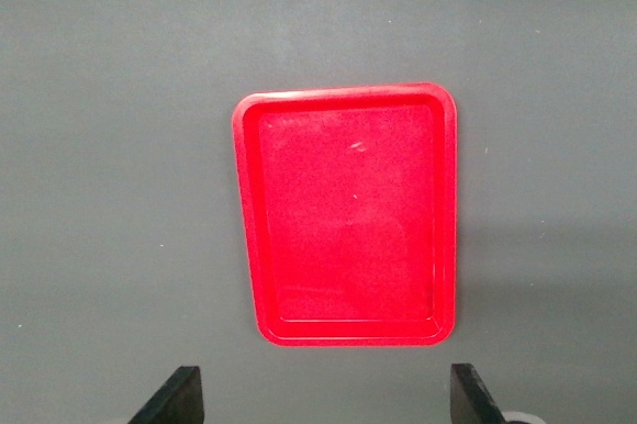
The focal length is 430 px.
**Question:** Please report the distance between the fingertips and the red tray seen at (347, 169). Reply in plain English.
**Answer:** Straight-line range from the fingertips to the red tray seen at (347, 169): 397 millimeters.

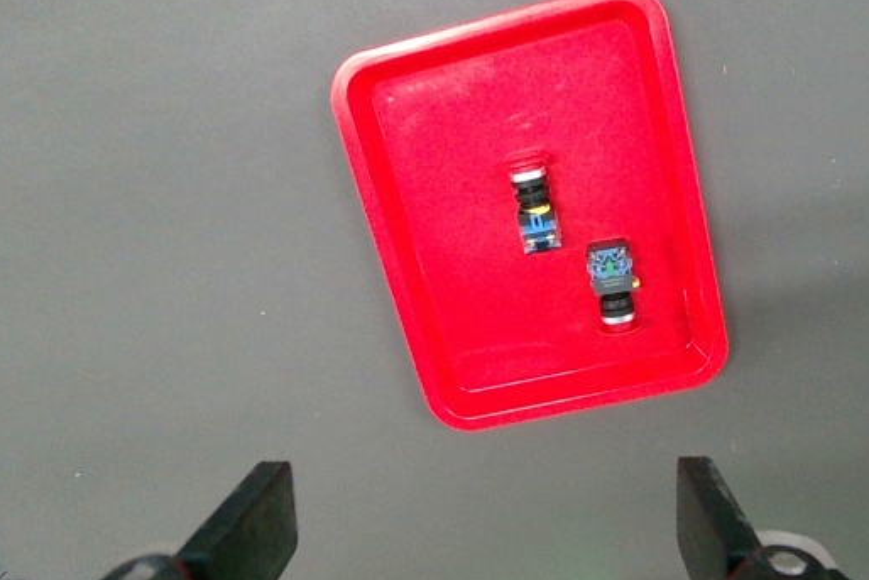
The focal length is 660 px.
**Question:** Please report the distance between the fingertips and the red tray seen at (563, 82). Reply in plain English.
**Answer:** Straight-line range from the fingertips to the red tray seen at (563, 82): 409 millimeters.

